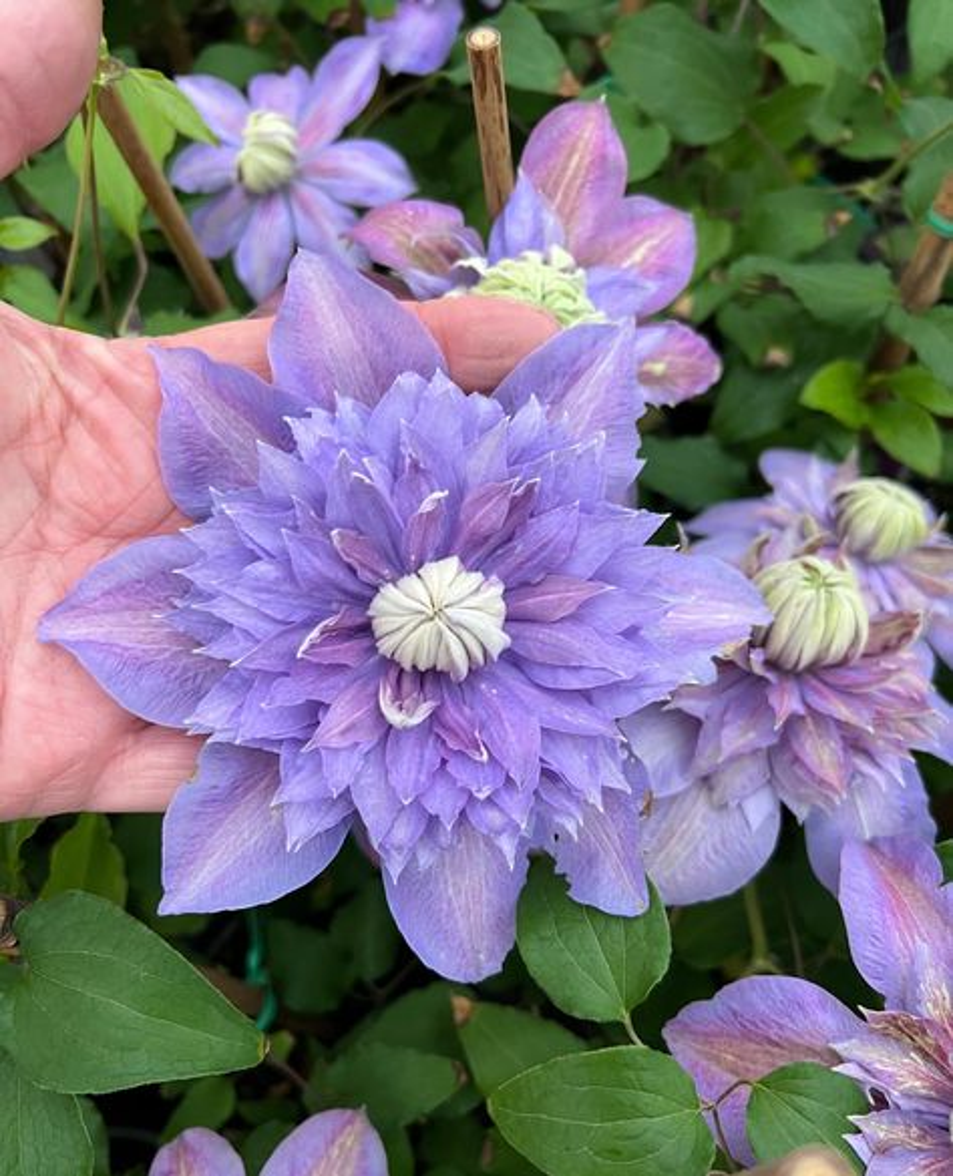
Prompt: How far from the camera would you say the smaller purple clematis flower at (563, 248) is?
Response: 43.3cm.

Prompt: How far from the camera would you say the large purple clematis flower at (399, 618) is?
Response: 35.3cm.

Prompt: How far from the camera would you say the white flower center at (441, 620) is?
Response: 35.0cm.

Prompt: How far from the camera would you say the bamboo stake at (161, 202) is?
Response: 44.9cm.

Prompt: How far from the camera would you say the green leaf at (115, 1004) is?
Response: 35.6cm.

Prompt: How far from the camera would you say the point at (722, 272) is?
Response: 52.6cm.

